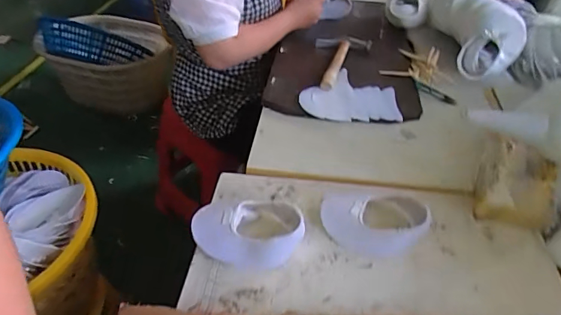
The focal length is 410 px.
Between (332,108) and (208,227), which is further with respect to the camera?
(332,108)

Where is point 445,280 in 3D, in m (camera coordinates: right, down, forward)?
(0.232, 0.173, 0.576)

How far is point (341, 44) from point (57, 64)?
4.675 feet

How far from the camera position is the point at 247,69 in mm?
1072

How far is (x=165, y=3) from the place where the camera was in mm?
919

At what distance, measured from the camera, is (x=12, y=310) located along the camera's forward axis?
278 millimetres

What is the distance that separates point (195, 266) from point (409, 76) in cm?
63.4

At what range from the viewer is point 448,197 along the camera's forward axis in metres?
0.708

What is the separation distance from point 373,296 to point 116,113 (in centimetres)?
170.0

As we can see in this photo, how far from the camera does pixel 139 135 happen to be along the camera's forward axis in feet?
6.584

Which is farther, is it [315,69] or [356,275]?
[315,69]

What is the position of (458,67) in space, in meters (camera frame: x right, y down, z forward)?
(0.399, -0.200, 0.908)

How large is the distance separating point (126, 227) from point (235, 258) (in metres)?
1.017

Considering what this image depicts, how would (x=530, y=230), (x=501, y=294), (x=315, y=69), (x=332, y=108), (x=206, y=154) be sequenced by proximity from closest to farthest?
(x=501, y=294) < (x=530, y=230) < (x=332, y=108) < (x=315, y=69) < (x=206, y=154)

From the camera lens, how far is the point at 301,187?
725mm

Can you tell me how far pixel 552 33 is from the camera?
0.933 m

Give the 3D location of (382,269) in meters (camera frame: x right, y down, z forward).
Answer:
(0.148, 0.162, 0.594)

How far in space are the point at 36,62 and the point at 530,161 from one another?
2.172 metres

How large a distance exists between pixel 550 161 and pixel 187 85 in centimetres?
84.7

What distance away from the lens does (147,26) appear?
6.802 ft

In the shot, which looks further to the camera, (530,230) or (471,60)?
(471,60)

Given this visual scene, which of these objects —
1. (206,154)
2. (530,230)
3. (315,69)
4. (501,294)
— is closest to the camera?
(501,294)

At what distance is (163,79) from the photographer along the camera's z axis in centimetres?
185.6
